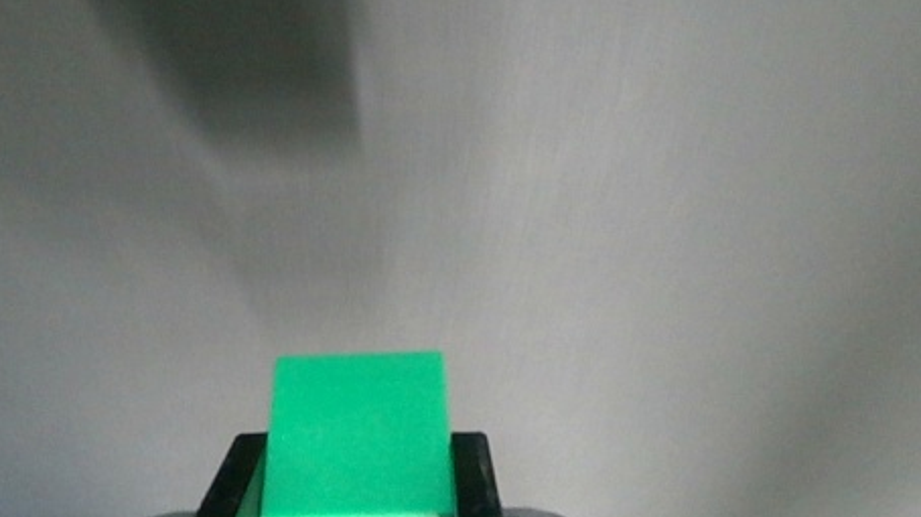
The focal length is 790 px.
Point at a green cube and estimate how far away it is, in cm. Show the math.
Position in the image: (358, 495)
Edge pixels: (267, 472), (451, 466)
Size in the image = sqrt((451 - 267)**2 + (472 - 466)**2) = 184 px
Real size ~ 3.3 cm
Depth = focal length * real size / size in the image = 790 * 3.3 / 184 = 14.2 cm
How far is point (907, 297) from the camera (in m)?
0.261
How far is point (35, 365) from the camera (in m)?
0.259
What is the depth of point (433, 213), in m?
0.217
